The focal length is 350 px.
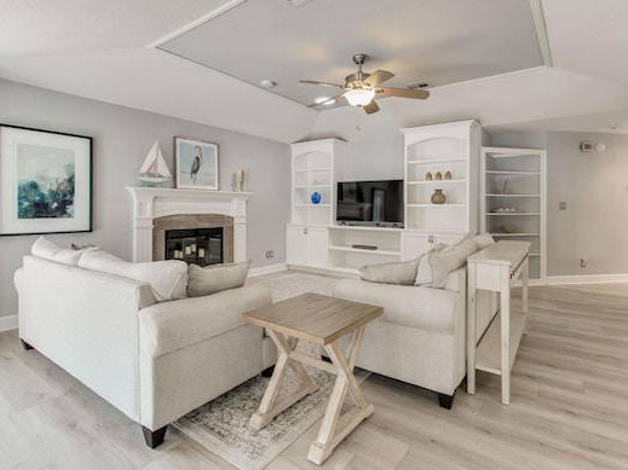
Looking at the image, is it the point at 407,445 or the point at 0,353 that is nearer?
the point at 407,445

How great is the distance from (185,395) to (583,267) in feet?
19.6

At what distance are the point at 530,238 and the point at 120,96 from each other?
19.6ft

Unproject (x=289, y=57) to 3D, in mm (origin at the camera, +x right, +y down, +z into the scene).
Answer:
(-249, -1842, 3614)

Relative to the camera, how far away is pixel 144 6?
2.55 m

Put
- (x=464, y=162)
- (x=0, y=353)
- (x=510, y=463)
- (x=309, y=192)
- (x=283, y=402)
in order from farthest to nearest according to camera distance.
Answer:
(x=309, y=192) → (x=464, y=162) → (x=0, y=353) → (x=283, y=402) → (x=510, y=463)

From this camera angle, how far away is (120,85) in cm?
387

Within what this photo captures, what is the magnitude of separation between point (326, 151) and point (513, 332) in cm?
436

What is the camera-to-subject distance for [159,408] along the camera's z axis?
171 centimetres

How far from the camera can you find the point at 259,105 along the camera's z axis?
4953 mm

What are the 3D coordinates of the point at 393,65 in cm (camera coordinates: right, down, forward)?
(86, -182, 375)

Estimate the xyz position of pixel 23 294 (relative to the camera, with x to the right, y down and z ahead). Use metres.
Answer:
(-2.31, 0.47, 2.84)

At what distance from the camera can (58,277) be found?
2350 mm

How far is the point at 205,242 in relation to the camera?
534 cm

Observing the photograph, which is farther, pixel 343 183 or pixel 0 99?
pixel 343 183

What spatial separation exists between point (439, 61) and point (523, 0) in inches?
44.5

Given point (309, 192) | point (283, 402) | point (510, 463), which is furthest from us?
point (309, 192)

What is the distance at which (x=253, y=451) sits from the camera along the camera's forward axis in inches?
67.3

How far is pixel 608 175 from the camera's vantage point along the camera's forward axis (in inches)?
210

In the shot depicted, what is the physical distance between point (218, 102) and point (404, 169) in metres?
2.84

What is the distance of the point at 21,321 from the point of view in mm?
2892

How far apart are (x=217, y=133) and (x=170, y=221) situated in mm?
1568

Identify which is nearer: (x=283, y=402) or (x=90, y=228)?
(x=283, y=402)
